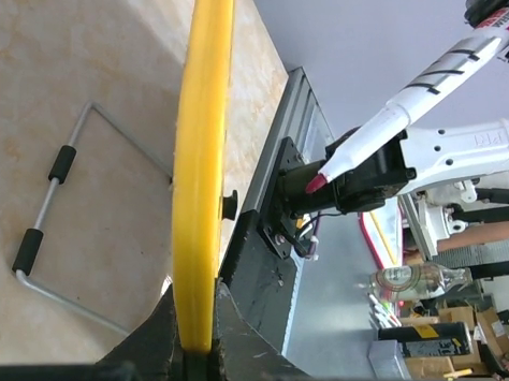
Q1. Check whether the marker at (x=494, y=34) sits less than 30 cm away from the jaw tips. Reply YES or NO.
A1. YES.

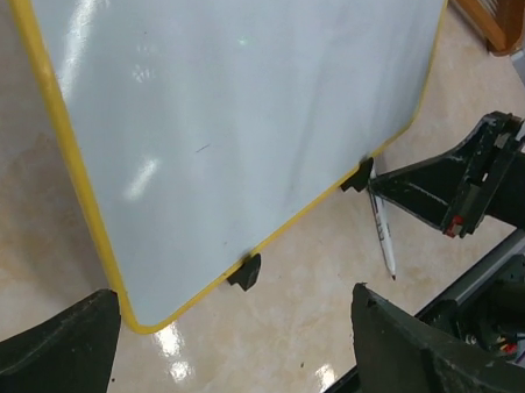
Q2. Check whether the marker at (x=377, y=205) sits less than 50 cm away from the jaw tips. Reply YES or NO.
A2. YES.

